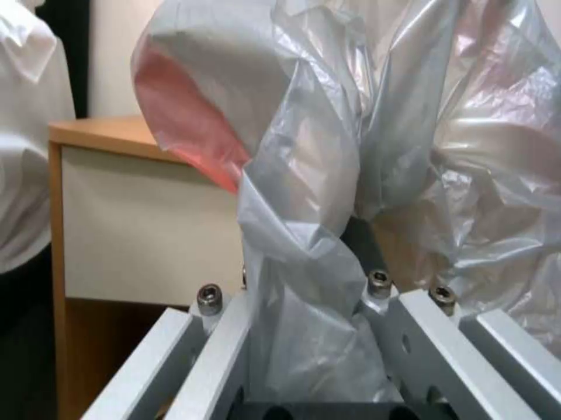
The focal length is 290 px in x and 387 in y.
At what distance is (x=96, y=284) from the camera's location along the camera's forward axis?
0.358 meters

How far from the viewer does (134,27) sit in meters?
0.601

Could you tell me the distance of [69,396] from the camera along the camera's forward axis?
39.7 centimetres

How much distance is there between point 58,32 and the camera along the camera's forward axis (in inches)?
20.98

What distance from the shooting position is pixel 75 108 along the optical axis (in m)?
0.587

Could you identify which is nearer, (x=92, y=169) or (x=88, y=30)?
(x=92, y=169)

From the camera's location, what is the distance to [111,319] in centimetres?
52.3

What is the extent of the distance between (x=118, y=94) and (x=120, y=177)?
1.211ft

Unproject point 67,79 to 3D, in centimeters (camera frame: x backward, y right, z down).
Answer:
(-53.0, -39.8, -18.2)

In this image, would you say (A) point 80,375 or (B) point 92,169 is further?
(A) point 80,375

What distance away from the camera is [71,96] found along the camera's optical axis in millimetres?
539

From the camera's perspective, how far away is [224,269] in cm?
38.2

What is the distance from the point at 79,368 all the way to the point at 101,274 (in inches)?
5.71

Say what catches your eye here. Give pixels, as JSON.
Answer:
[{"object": "bag", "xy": [304, 234]}]

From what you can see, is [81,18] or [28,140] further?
[81,18]

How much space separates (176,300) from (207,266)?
0.056 metres

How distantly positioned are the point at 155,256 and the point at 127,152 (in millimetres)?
103

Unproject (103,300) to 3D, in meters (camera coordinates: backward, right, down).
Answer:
(-0.365, -0.228, 0.088)
